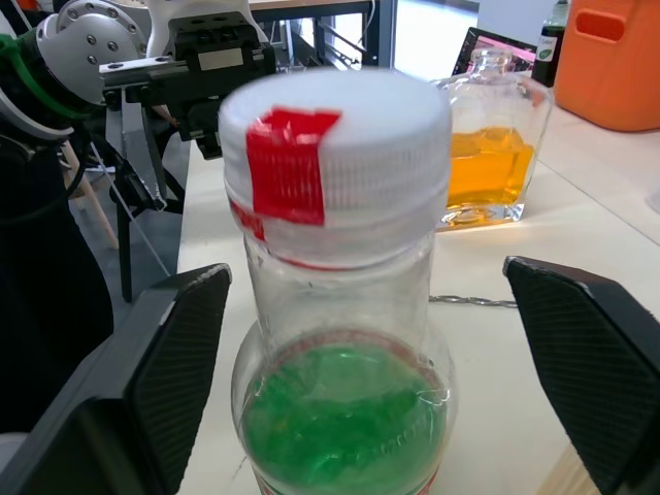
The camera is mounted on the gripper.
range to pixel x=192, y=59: 6.4 inches
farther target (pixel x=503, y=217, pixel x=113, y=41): Pixel x=503, y=217
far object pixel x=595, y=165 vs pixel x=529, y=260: Pixel x=595, y=165
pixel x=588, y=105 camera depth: 20.4 inches
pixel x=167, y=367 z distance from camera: 2.6 inches
